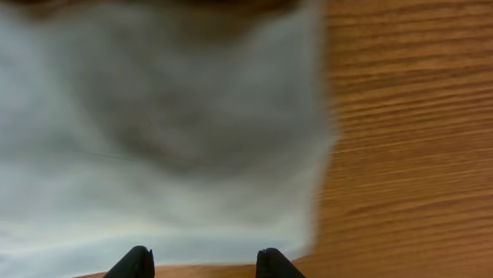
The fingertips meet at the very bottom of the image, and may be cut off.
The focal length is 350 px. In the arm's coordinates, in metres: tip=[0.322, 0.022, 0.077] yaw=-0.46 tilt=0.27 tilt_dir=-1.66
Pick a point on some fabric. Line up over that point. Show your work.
Fabric: pixel (100, 127)
Going straight down, the gripper lands at: (185, 99)
Error right in the image ≈ -0.041 m
Error up in the image ≈ -0.014 m
Image right, in the arm's axes = (cos(yaw), sin(yaw)) = (cos(-0.46), sin(-0.46)) = (0.896, -0.444)
Image up, in the arm's axes = (-sin(yaw), cos(yaw)) = (0.444, 0.896)
Move = error right × image right + error up × image up = -0.041 × (0.896, -0.444) + (-0.014) × (0.444, 0.896) = (-0.043, 0.006) m
Target = tip + move = (0.322, 0.022) + (-0.043, 0.006) = (0.279, 0.028) m
Distance to move = √((-0.043)² + 0.006²) = 0.043 m
Lined up before moving (within 0.02 m)? 0.043 ≥ 0.02, so no
